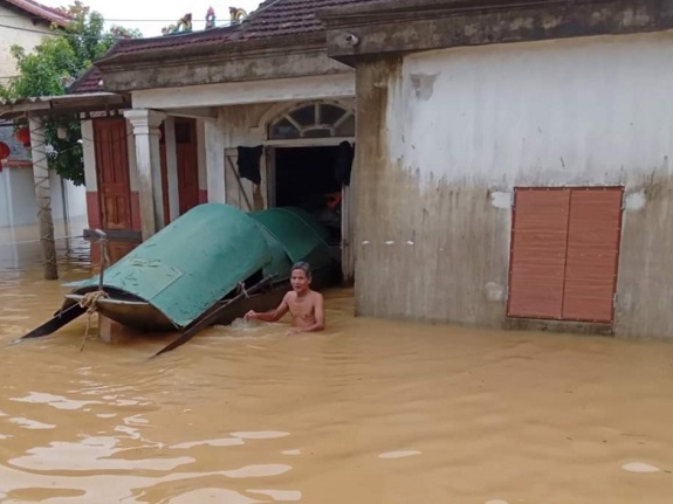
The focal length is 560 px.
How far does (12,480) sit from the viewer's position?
11.3 ft

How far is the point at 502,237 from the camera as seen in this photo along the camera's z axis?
242 inches

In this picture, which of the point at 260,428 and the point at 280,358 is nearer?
the point at 260,428

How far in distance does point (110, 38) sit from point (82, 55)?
99cm

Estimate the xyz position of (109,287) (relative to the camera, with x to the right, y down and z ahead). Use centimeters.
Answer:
(-244, 38, 605)

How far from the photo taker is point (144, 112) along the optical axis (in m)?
8.91

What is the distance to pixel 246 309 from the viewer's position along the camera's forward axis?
6969mm

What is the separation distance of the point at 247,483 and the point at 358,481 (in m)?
0.66

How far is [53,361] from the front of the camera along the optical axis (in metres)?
5.69

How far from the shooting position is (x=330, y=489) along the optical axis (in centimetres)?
329

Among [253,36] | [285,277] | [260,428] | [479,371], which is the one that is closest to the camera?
[260,428]

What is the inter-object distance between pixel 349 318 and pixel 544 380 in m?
2.73

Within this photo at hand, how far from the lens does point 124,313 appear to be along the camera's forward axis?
240 inches

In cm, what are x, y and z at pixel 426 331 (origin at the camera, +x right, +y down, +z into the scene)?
(101, 89, 634)

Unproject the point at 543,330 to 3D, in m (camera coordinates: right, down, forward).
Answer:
(2.25, 0.85, 6.12)

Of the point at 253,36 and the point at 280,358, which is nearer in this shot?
the point at 280,358

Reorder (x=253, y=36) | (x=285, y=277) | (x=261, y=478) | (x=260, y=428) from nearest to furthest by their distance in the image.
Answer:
1. (x=261, y=478)
2. (x=260, y=428)
3. (x=285, y=277)
4. (x=253, y=36)

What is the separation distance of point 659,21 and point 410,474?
15.4ft

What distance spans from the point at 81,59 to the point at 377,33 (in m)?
13.7

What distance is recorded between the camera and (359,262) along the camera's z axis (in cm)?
678

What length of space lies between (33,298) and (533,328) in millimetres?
7450

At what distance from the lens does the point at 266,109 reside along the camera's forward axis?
10.00 metres

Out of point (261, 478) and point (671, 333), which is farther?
point (671, 333)
